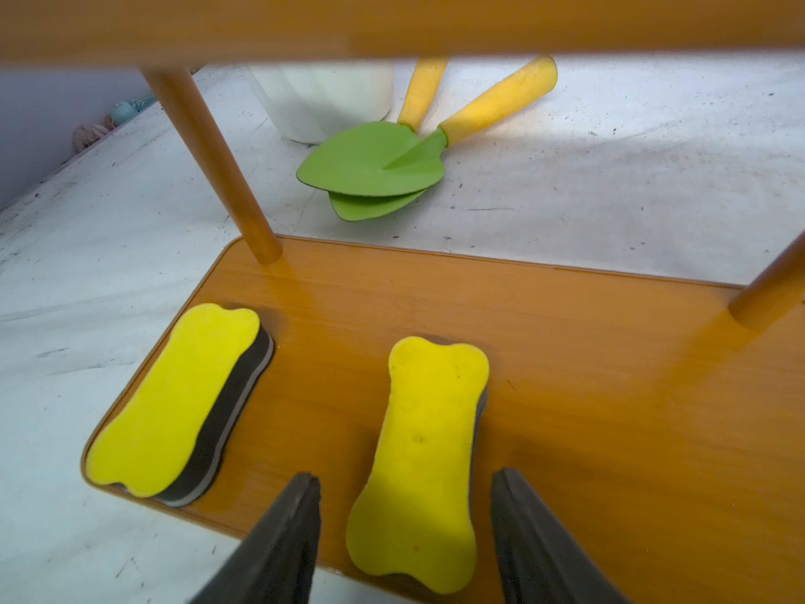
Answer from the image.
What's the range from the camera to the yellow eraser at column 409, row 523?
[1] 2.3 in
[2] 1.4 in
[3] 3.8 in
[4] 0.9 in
[3]

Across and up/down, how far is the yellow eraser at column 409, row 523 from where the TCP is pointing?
0.1 in right; 0.4 in down

